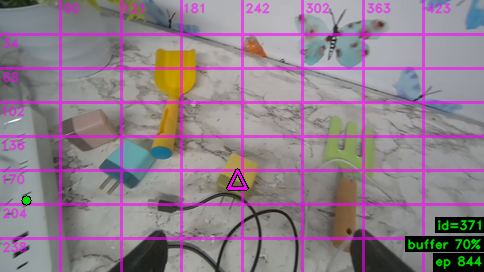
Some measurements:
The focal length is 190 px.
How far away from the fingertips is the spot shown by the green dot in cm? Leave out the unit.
27.3
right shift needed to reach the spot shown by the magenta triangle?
No.
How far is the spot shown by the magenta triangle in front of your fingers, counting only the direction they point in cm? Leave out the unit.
12.6
